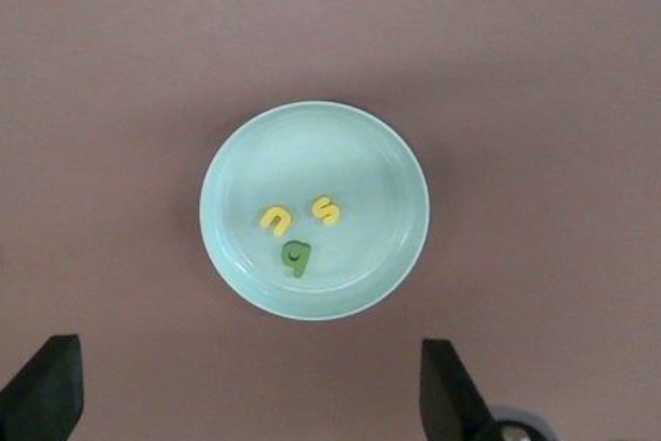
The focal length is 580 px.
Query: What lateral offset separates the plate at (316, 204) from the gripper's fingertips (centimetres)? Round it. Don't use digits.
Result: right by three centimetres
